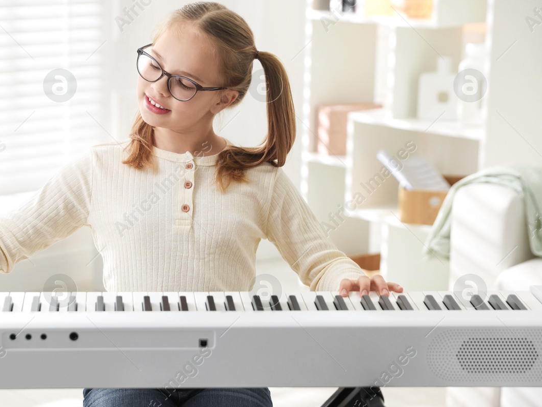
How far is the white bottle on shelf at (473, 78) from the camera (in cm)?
295.3
